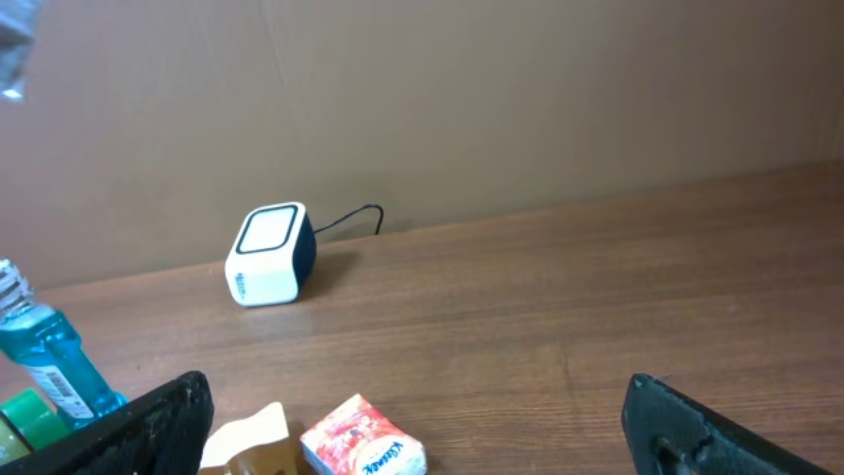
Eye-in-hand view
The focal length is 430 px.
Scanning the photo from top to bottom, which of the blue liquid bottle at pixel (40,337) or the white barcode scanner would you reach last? The blue liquid bottle.
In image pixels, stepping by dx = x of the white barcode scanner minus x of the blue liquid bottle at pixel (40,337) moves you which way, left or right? Right.
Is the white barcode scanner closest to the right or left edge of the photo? Left.
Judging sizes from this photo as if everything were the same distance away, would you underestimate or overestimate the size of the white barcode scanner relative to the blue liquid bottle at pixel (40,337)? Underestimate.
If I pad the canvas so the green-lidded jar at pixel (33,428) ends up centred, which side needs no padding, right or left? Right.
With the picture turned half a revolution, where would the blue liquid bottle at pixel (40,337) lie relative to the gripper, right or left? Right.
